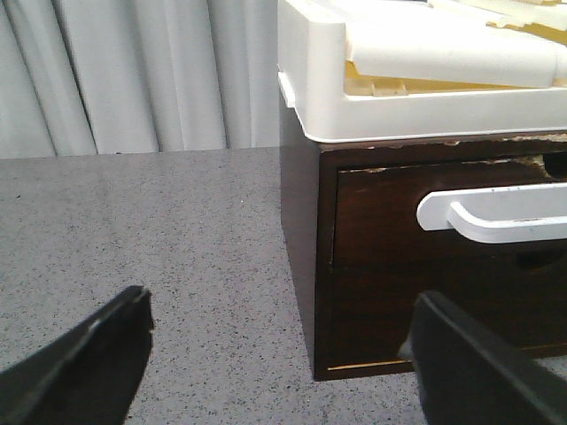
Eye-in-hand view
In this wrist-cam shot, is the white handle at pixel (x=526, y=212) on the left or the right side of the fingers? Answer in a sentence. The white handle lies to the gripper's right.
How far to the side of the end effector does the drawer at pixel (x=378, y=230) lie in m? Answer in a sentence. Compared with the fingertips, the drawer at pixel (x=378, y=230) sits off to the side by 0.069m right.
fingertips to the drawer at pixel (x=378, y=230), forward component along the gripper's pointing direction only in m? Answer in a sentence. The gripper's remaining advance to be level with the drawer at pixel (x=378, y=230) is 0.177m.
Looking at this photo, what's the depth of the white handle in m? Answer in a sentence. The depth of the white handle is 0.299m.
